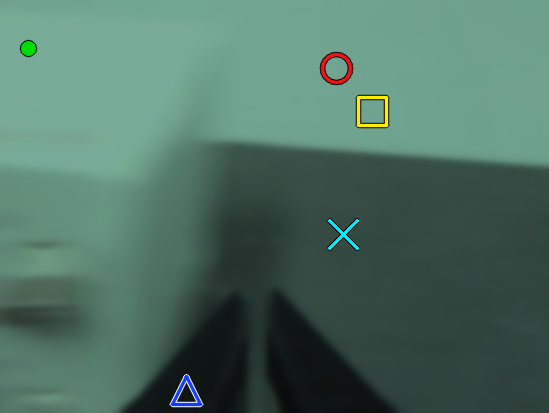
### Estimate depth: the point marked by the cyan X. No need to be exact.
About 61 cm.

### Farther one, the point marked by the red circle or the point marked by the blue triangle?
My answer is the point marked by the red circle.

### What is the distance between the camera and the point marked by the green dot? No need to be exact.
I'd say 36 cm.

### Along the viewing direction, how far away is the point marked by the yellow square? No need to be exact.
The point marked by the yellow square sits about 74 cm away.

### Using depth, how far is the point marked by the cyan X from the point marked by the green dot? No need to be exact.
roughly 34 cm

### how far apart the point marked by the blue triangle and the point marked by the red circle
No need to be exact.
roughly 66 cm

